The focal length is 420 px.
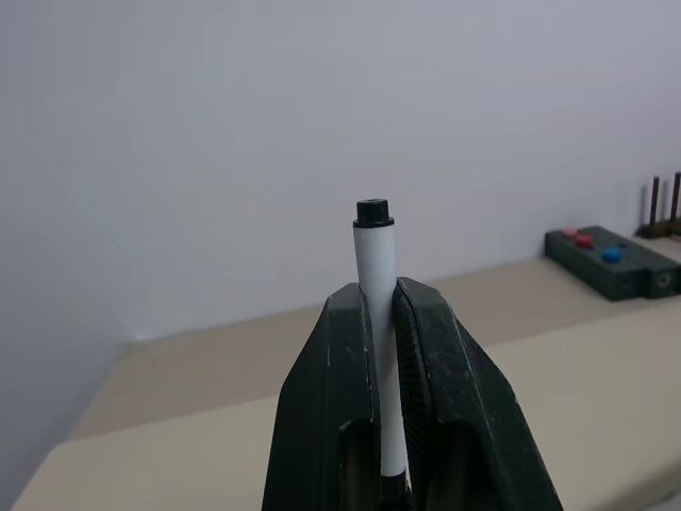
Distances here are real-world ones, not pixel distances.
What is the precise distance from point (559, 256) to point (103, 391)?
632 mm

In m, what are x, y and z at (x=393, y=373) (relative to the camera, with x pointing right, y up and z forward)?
(0.012, -0.027, 0.097)

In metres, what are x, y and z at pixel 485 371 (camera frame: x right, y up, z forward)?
(0.023, -0.018, 0.066)

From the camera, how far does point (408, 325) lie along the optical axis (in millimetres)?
78

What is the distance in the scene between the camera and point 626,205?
2.131 ft

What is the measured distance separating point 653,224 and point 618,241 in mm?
149

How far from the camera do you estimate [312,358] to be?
70 mm

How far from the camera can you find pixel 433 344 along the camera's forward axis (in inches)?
2.75

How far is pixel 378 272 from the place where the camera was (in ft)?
0.306

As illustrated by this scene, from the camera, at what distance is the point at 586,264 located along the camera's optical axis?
547mm

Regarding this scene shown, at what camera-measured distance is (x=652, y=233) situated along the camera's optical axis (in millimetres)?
649

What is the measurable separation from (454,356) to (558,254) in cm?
62.2

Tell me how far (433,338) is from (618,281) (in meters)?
0.529

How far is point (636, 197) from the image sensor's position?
25.55 inches

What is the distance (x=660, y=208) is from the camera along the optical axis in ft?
2.170

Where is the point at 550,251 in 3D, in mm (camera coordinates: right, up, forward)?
(314, 9, 631)
